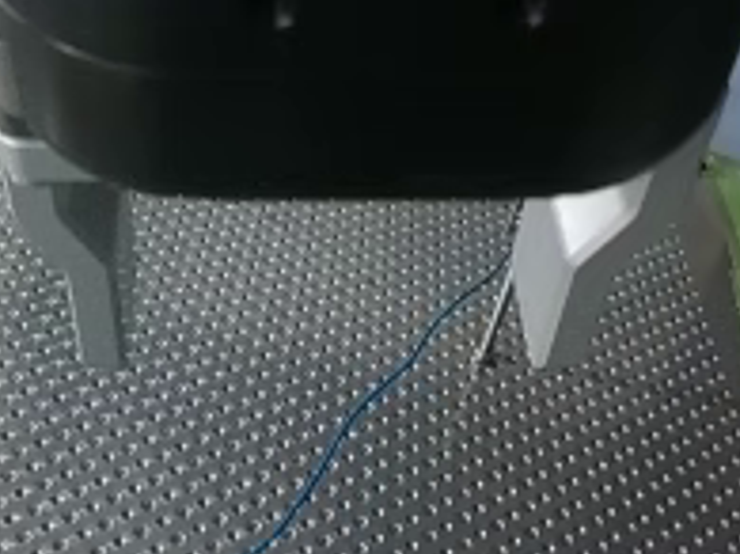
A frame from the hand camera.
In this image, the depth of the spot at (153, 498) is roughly 63.6 cm.
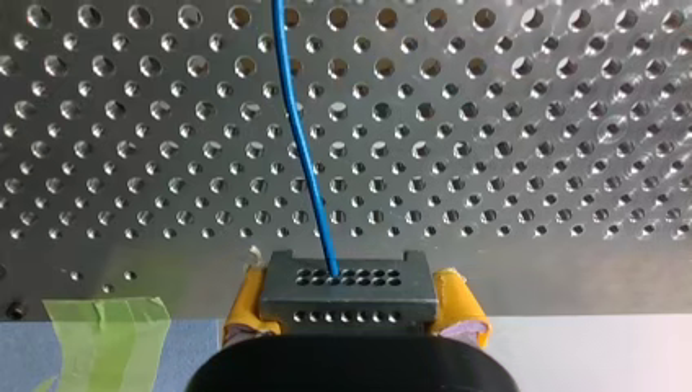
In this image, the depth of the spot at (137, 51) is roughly 20.7 cm.
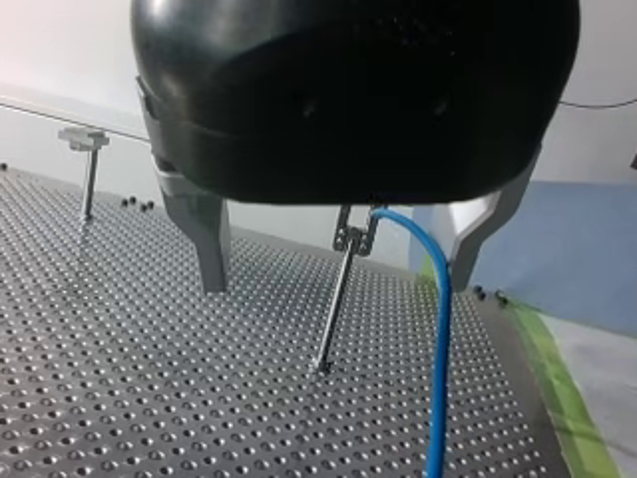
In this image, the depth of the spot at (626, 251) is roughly 112.3 cm.
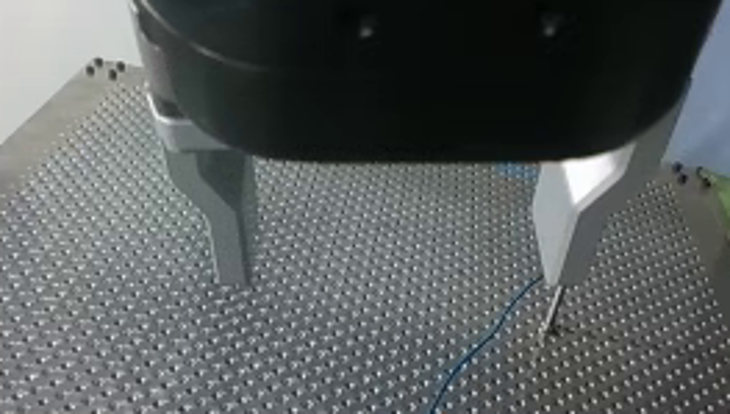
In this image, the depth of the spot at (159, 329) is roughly 69.6 cm.
